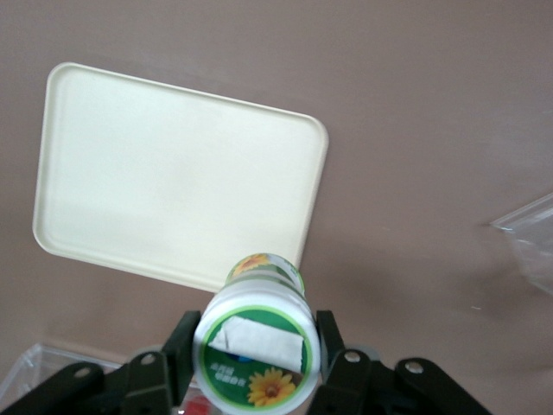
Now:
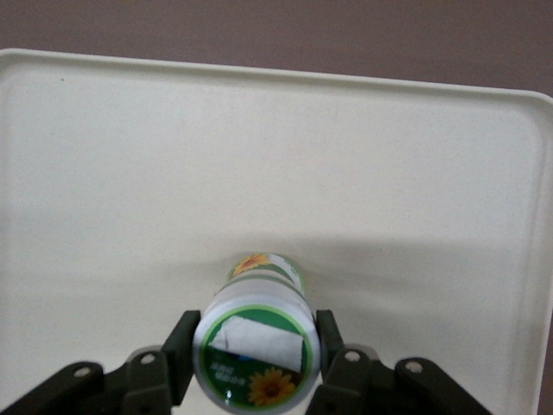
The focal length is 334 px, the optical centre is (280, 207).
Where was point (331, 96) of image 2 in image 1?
[220, 106]
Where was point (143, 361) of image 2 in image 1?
on the gripper
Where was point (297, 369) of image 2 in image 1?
moved
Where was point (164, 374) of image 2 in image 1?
on the gripper
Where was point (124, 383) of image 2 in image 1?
on the gripper
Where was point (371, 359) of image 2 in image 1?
on the gripper
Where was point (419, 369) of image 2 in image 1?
on the gripper
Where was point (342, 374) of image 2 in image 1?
on the gripper
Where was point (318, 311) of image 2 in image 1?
on the gripper
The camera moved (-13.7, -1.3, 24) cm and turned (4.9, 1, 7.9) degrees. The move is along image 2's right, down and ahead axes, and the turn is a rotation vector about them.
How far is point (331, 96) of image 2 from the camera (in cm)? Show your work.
Match in image 1: (220, 106)
Lens distortion: small
Without the rotation = (220, 106) rotated by (-4.9, -1, -7.9) degrees = (204, 145)
Disparity in x = 204 - 331 = -127 px
Pixels from centre = 204 - 280 = -76 px
Depth = (focal length * move right - pixels from centre * move ahead) / disparity = (334 * (-13.7) - (-76) * 24) / (-127) = (-4575.8 - (-1824)) / (-127) = -2751.8 / (-127) = 21.7 cm
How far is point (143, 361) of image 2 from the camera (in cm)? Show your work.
Match in image 1: it moves with the camera, so can't triangulate
Depth by eye: about 10.3 cm
